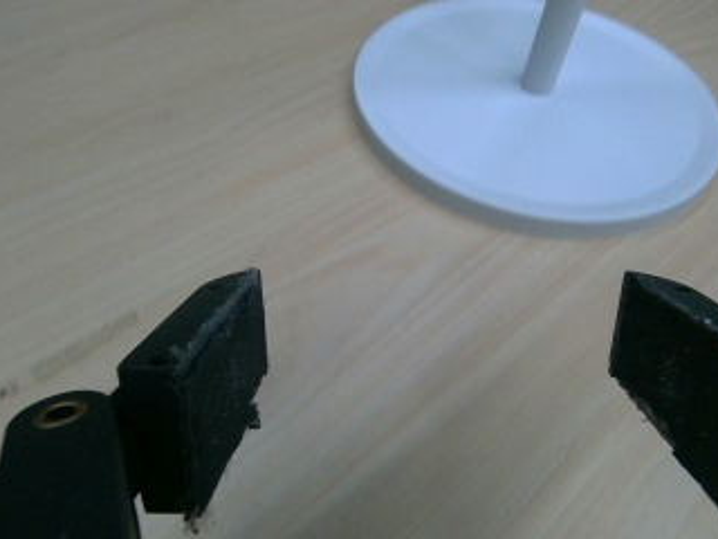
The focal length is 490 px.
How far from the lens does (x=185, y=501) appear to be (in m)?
0.07

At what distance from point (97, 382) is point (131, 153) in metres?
0.12

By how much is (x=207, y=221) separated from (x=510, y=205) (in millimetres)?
139

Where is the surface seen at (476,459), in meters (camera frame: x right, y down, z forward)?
(0.041, 0.065, 0.165)

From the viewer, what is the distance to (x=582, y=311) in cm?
19.9

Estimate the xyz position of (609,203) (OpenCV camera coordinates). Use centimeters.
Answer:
(11.9, -3.2, 22.2)

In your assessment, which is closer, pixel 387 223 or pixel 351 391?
pixel 351 391

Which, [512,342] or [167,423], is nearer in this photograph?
[167,423]

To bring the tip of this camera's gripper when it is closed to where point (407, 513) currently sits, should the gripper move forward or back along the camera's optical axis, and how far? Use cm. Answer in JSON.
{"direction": "forward", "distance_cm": 4.4}

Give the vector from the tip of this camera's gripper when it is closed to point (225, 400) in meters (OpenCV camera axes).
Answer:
(-0.040, 0.013, -0.033)

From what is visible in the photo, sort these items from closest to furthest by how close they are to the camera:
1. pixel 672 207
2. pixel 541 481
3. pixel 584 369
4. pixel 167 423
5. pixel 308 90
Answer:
pixel 167 423, pixel 541 481, pixel 584 369, pixel 672 207, pixel 308 90

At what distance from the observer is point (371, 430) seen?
0.17 meters

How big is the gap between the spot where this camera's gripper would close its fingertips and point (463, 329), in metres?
0.09

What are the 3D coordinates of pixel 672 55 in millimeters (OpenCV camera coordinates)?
(198, -136, 292)

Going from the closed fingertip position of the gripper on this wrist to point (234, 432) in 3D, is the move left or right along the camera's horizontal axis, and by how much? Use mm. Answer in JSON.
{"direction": "left", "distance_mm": 39}

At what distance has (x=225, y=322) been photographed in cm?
8.0

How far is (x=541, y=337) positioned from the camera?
0.19m

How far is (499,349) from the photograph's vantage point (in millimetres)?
189

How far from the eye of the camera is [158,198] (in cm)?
23.7

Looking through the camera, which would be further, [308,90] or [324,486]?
[308,90]

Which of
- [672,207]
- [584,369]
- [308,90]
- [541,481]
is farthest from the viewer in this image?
[308,90]

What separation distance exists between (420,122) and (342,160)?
0.04 meters

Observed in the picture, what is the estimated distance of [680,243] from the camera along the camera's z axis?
0.22 meters

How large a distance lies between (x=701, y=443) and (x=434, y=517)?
0.10 m

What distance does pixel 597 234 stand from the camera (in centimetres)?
21.9
